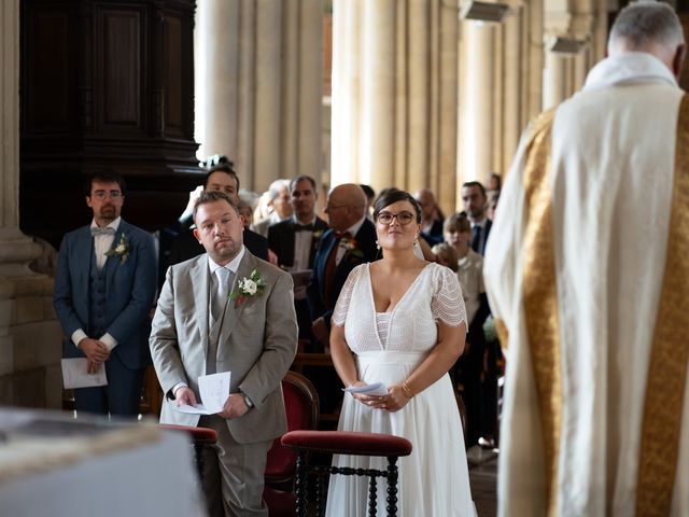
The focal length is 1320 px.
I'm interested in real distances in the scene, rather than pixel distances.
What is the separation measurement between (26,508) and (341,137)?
54.6 ft

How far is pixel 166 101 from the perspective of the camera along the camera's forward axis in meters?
8.09

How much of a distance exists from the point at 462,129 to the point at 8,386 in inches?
717

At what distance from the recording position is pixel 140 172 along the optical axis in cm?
775

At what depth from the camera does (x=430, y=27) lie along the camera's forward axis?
1891cm

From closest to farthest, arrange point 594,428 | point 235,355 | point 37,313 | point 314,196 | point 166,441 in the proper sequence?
point 166,441, point 594,428, point 235,355, point 37,313, point 314,196

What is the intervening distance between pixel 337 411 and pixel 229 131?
5.97 meters

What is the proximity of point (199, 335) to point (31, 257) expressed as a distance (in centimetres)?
190

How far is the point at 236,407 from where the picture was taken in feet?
18.1

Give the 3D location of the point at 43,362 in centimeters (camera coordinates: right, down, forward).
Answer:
(-163, 56, 714)

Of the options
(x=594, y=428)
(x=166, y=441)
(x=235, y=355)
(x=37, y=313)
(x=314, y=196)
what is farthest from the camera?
(x=314, y=196)

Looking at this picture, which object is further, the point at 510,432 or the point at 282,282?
the point at 282,282

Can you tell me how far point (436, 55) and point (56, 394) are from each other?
505 inches

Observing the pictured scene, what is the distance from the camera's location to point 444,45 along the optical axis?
19.4 meters

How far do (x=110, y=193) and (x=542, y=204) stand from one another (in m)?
3.31

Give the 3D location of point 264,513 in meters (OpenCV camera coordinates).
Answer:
(-0.34, 1.08, 5.58)

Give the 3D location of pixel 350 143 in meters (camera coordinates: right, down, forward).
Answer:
(0.08, -1.60, 18.36)

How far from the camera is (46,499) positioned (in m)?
1.84

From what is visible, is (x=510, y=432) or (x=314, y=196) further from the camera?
(x=314, y=196)

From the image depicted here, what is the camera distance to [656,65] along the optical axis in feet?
13.2

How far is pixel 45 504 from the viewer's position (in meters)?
1.84

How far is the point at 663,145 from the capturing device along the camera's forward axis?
3.96 m

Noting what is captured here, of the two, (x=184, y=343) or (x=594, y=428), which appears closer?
(x=594, y=428)
